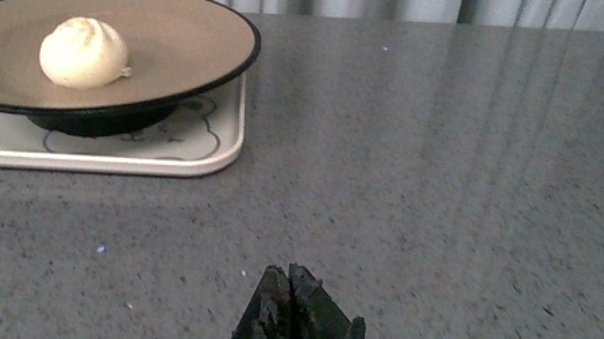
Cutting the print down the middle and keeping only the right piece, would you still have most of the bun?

No.

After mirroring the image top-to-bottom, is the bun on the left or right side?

Left.

